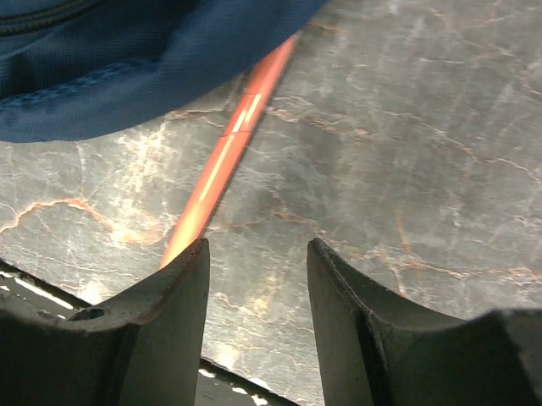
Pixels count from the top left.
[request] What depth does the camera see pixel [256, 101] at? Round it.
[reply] 16 cm.
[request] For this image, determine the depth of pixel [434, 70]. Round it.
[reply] 16 cm.
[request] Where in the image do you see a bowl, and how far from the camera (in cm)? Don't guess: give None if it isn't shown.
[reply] None
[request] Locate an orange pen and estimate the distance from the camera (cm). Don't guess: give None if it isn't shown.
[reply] [231, 156], 17 cm
